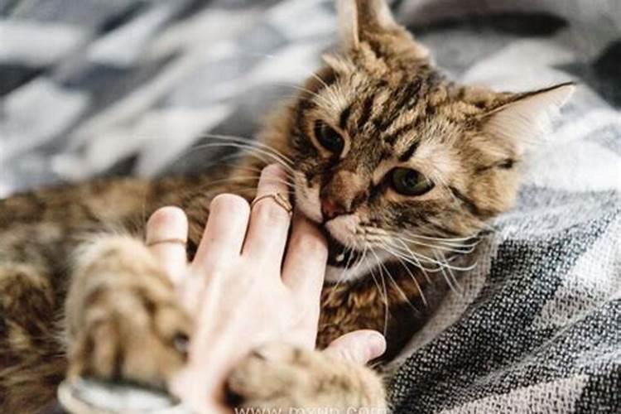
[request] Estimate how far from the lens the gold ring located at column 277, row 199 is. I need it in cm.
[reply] 61.1
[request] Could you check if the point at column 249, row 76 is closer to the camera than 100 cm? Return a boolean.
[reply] True
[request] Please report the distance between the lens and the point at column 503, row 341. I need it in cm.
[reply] 57.1
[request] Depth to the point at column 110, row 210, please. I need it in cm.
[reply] 71.1
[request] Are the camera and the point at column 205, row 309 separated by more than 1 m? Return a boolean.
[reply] False
